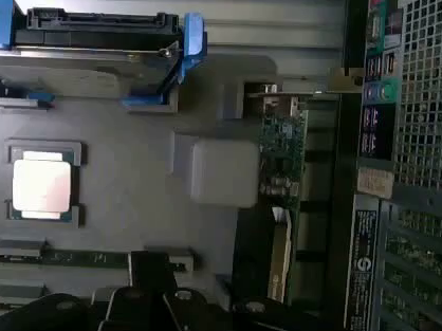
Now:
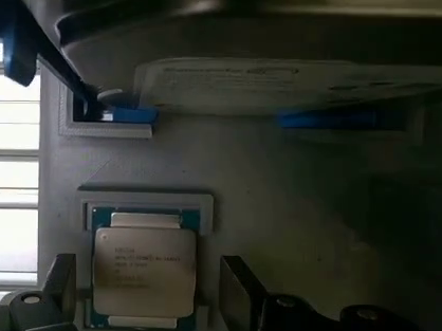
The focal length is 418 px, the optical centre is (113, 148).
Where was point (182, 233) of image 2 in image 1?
[63, 164]
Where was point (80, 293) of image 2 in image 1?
[5, 198]
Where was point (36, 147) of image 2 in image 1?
out of view
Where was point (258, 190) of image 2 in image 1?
[111, 142]
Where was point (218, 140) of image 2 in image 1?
[87, 112]
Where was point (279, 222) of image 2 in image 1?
[123, 160]
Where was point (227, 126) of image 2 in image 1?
[93, 104]
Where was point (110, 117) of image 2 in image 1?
[25, 98]
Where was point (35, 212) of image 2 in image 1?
out of view
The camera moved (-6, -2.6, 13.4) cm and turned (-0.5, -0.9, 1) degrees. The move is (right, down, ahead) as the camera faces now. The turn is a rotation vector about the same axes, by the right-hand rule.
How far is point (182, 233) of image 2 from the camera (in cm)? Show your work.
Match in image 1: (63, 164)
Lens distortion: small
Without the rotation = (63, 164) rotated by (0.5, 0.9, -1) degrees = (70, 161)
Parallax in x = 70 - 182 = -112 px
Pixels from centre = 70 - 113 = -43 px
Depth = (focal length * move right - pixels from centre * move ahead) / parallax = (418 * (-6) - (-43) * 13.4) / (-112) = (-2508 - (-576.2)) / (-112) = -1931.8 / (-112) = 17.2 cm
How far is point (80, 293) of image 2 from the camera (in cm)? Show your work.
Match in image 1: (5, 198)
Lens distortion: small
Without the rotation = (5, 198) rotated by (0.5, 0.9, -1) degrees = (13, 196)
Parallax in y = 196 - 293 = -97 px
Pixels from centre = 196 - 148 = 48 px
Depth = (focal length * move down - pixels from centre * move ahead) / parallax = (418 * (-2.6) - 48 * 13.4) / (-97) = (-1086.8 - 643.2) / (-97) = -1730 / (-97) = 17.8 cm
